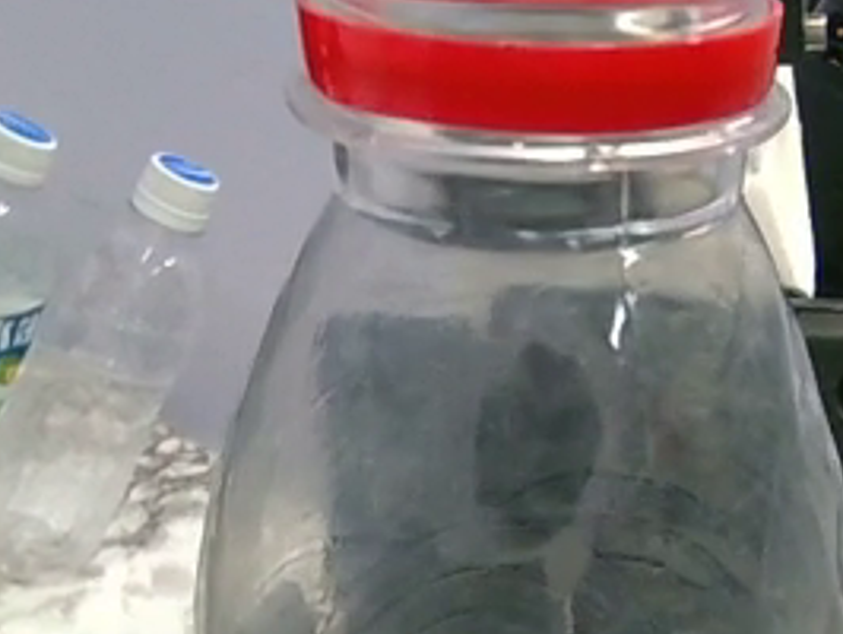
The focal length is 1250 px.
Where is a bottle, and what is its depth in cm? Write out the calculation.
Position in the image: (80, 420)
Opposite edges: (37, 339), (165, 393)
Size in the image = √((165 − 37)² + (393 − 339)²) = 139 px
Real size ≈ 5.9 cm
Depth = focal length × real size ÷ size in the image = 1250 × 5.9 ÷ 139 = 53.1 cm
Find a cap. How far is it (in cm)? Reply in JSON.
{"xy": [11, 144], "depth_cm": 49.3}
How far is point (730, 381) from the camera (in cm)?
8.1
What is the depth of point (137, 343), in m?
0.541
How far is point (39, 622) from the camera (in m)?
0.566
